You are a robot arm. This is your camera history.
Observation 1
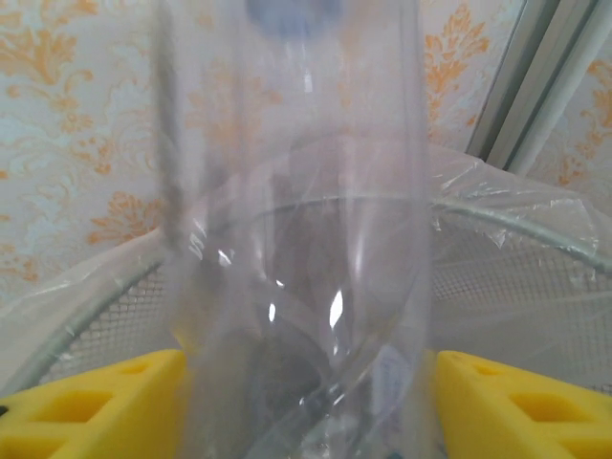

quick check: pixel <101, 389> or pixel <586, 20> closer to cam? pixel <101, 389>
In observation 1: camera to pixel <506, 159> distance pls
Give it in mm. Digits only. 294
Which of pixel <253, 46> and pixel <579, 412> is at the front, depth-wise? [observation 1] pixel <579, 412>
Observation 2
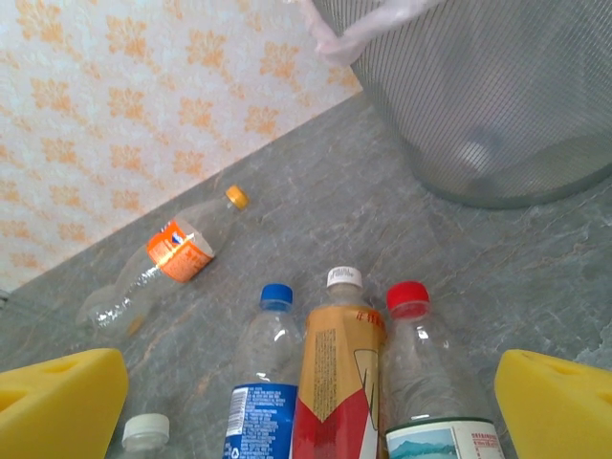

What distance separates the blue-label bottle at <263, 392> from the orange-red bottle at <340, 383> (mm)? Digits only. 71
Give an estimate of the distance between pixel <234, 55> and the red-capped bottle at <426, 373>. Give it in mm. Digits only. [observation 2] 438
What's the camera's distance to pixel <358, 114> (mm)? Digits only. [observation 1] 229
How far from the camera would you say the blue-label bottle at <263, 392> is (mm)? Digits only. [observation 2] 284
